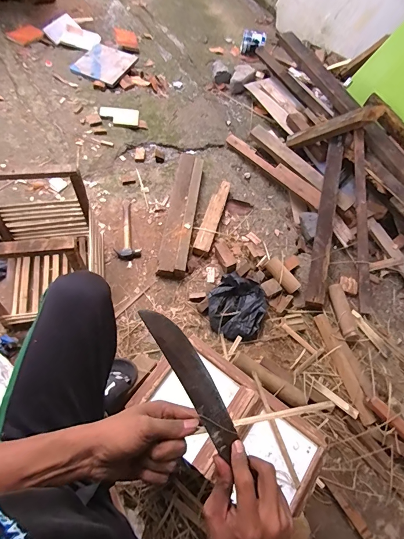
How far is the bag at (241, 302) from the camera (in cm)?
109.8
